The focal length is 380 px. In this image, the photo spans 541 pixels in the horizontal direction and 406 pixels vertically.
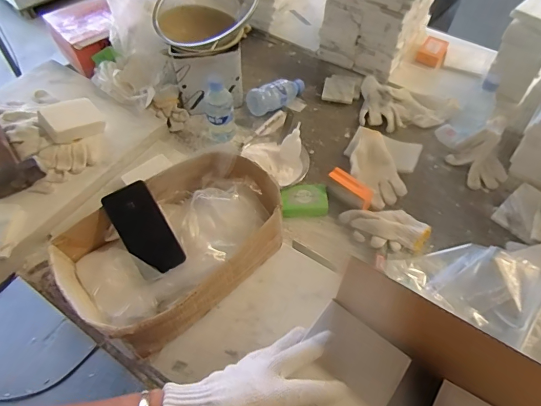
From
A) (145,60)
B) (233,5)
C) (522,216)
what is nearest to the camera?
(522,216)

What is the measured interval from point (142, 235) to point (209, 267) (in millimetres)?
126

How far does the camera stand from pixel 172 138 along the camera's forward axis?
0.892 m

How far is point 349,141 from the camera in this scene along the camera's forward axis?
0.885 metres

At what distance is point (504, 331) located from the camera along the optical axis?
2.072ft

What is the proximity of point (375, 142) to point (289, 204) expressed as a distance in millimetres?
240

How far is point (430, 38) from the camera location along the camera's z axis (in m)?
1.051

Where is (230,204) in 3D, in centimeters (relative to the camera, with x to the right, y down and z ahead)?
(-7.4, 0.2, 70.8)

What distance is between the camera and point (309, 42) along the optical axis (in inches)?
47.16

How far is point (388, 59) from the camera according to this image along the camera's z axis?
940mm

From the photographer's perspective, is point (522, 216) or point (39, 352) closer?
point (522, 216)

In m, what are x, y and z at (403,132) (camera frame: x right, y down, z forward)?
(0.312, -0.166, 0.901)

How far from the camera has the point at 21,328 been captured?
1386mm

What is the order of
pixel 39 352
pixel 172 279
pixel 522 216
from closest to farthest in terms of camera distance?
pixel 172 279 < pixel 522 216 < pixel 39 352

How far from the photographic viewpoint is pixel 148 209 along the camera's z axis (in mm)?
660

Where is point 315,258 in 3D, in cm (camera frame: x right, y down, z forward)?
(8.6, 10.5, 73.4)

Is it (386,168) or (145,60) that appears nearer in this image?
(386,168)

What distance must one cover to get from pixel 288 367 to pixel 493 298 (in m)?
0.442

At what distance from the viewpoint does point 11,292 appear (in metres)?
1.448

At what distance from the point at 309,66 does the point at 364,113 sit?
0.226m

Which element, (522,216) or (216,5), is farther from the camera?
(216,5)

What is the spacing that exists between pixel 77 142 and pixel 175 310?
1.433ft

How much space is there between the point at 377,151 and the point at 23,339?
1362 mm
